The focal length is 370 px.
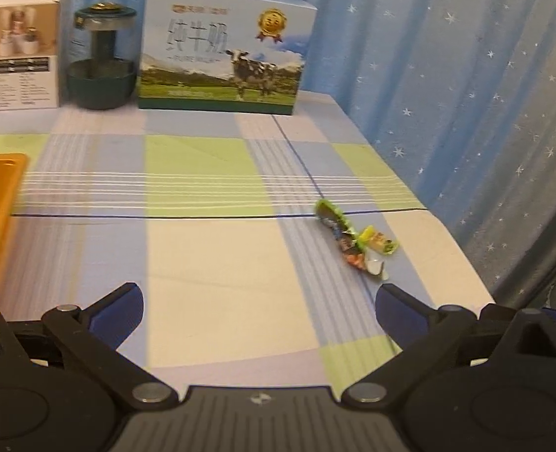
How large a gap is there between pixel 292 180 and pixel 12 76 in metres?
0.475

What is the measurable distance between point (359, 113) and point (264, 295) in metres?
0.634

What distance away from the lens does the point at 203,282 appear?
0.338m

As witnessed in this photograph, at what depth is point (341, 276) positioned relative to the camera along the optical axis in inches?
15.01

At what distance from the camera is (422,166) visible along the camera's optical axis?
91.5 centimetres

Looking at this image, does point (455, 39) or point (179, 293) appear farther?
point (455, 39)

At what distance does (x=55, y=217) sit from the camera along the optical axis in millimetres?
344

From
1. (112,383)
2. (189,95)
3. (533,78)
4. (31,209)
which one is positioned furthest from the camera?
(533,78)

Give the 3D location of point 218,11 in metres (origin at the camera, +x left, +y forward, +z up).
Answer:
(0.087, 0.482, 0.323)

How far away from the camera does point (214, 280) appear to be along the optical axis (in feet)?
1.121

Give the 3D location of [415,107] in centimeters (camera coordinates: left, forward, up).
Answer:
(-34.0, 82.2, 28.4)

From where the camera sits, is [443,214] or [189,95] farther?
[443,214]

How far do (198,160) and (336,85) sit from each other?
18.55 inches

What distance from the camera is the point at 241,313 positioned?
32.2 centimetres

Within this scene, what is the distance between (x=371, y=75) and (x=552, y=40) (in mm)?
542

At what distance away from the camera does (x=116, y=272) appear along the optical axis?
319mm

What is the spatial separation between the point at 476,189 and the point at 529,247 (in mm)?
267

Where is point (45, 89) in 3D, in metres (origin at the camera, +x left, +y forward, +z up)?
(0.374, 0.475, 0.214)

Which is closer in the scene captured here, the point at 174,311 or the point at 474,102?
the point at 174,311

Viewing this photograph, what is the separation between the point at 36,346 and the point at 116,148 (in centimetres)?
42.9

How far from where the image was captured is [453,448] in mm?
46

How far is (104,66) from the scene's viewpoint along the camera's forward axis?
1.620ft

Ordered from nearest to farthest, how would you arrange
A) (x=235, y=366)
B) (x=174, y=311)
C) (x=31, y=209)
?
(x=235, y=366), (x=174, y=311), (x=31, y=209)
